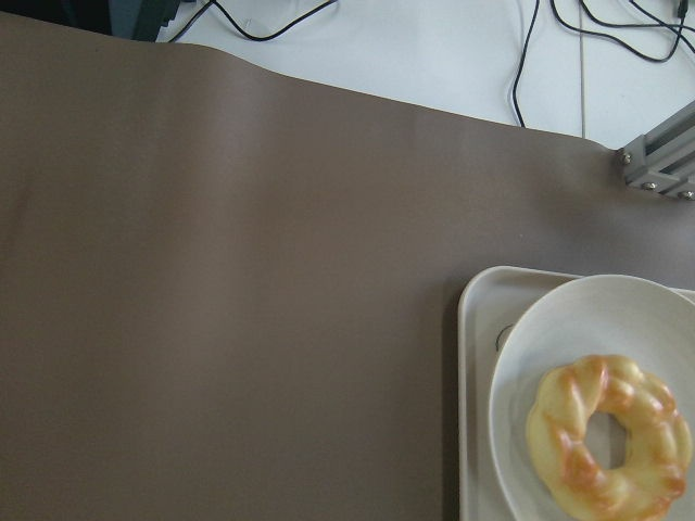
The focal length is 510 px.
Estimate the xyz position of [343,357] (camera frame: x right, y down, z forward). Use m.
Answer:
(-0.003, 0.059, 0.315)

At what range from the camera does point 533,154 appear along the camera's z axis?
38.2 cm

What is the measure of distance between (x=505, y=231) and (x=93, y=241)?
27.2cm

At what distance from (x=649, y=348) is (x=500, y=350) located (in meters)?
0.116

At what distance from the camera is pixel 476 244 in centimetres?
35.3

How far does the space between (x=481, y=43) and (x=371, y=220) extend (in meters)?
0.308

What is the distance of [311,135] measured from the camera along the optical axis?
352 mm

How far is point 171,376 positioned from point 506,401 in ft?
0.687

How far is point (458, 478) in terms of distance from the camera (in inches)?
12.15

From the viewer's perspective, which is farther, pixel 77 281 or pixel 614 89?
pixel 614 89

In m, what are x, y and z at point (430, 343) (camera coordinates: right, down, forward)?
(0.054, 0.052, 0.328)

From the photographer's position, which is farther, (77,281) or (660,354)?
(660,354)

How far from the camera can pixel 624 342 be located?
355mm

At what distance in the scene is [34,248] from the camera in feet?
0.978

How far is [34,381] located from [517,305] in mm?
300

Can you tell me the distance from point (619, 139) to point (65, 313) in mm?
537

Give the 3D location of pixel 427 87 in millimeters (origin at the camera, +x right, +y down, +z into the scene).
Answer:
(79, -176, 505)

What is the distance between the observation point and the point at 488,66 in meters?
0.529

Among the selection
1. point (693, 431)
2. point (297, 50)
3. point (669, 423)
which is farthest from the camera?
point (297, 50)

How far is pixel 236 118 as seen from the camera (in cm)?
34.5

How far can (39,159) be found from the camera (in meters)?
0.313

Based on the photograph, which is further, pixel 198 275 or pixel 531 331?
pixel 531 331

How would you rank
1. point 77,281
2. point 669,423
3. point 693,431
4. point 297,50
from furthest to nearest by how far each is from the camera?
1. point 297,50
2. point 693,431
3. point 669,423
4. point 77,281
